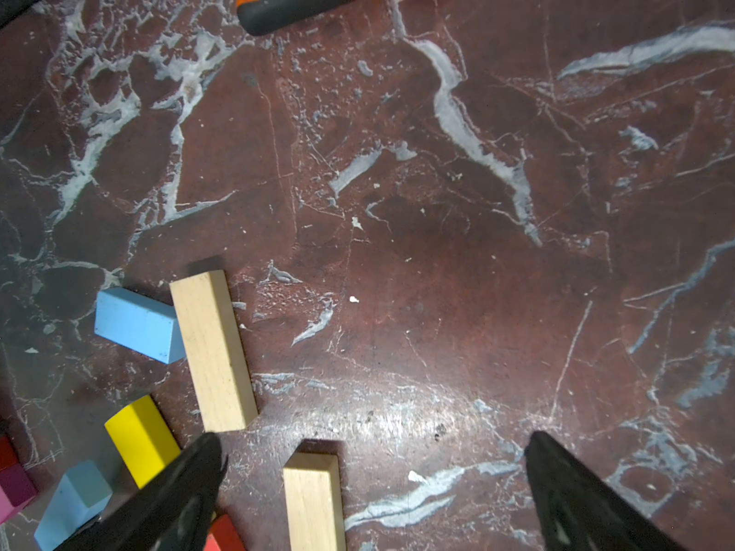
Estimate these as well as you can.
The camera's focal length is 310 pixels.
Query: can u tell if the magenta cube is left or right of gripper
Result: Left, as far as I can tell.
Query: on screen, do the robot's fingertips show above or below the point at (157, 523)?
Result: In the image, the robot's fingertips are above the point at (157, 523).
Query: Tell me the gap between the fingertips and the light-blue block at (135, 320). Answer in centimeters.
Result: Around 18.1 centimeters to the light-blue block at (135, 320).
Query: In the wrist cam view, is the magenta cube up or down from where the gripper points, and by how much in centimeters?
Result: Around 16.4 centimeters down, I think.
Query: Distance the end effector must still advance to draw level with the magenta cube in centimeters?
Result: About 7.7 centimeters, forward only.
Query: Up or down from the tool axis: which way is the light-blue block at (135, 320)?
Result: You'd move down.
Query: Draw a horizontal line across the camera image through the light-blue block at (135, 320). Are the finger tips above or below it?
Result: In the camera image, the finger tips are below the light-blue block at (135, 320).
